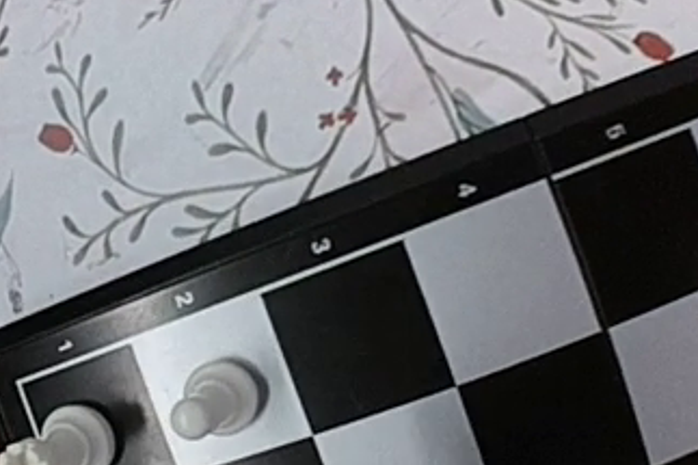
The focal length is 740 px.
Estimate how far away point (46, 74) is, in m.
0.181
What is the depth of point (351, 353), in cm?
14.9
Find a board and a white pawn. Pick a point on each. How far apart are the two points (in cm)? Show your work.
Board: pixel (623, 366), depth ≈ 13.8 cm
White pawn: pixel (219, 403), depth ≈ 14.3 cm
Offset in the image plane ≈ 8.1 cm
Depth offset = 14.3 - 13.8 = 0.5 cm
Straight-line distance = √(offset in the image plane² + depth offset²) = √(8.1² + 0.5²) = 8.1 cm
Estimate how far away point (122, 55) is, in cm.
17.7
